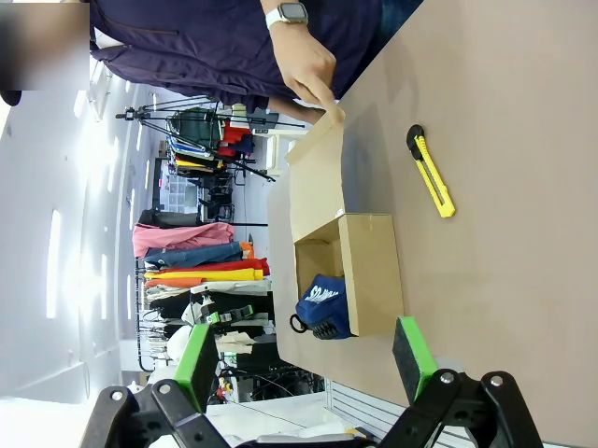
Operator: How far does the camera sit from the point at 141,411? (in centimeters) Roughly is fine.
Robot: I'd estimate 9 centimeters.
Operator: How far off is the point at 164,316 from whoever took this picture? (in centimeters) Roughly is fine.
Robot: 204 centimeters, roughly.
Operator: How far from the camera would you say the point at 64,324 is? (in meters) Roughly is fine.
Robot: It's 3.07 meters away.
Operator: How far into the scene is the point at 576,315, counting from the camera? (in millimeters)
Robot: I'd say 229 millimeters.
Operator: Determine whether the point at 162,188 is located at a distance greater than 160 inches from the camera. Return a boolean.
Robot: true
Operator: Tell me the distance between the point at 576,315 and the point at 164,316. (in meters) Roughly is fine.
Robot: 2.19 meters or so.
